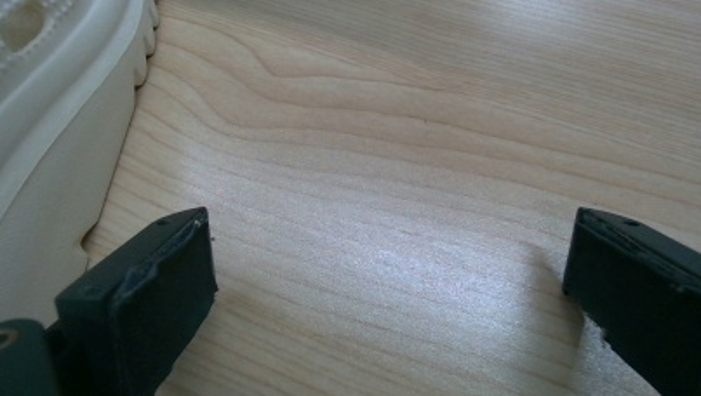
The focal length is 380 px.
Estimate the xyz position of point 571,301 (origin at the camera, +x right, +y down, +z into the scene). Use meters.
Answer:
(0.060, 0.028, 0.101)

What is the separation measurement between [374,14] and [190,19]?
0.250 feet

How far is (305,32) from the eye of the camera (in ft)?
0.49

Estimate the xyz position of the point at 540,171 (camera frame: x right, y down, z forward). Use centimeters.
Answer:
(6.0, -0.9, 11.9)

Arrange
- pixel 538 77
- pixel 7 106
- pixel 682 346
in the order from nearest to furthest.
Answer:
pixel 682 346, pixel 7 106, pixel 538 77

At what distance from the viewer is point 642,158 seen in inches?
4.67

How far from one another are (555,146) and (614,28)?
0.207 feet

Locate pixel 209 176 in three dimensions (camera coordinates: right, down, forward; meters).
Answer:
(-0.046, -0.007, 0.124)

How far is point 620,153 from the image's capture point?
0.393 ft

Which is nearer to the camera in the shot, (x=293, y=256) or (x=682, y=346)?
(x=682, y=346)

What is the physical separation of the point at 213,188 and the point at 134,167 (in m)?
0.03

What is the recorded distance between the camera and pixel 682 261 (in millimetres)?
64

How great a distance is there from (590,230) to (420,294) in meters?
0.04

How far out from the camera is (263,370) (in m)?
0.10

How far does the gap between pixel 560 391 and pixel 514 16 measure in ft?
0.44

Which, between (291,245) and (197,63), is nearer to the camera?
(291,245)

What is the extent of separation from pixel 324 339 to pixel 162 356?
0.04m

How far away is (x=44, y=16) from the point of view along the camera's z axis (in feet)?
0.35

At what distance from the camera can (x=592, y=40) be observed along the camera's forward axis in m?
0.14

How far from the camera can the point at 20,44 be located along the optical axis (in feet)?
0.33

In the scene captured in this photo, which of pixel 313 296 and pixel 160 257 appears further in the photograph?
pixel 313 296

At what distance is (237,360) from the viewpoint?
9.9 centimetres

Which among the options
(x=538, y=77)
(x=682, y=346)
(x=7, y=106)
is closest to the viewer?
(x=682, y=346)
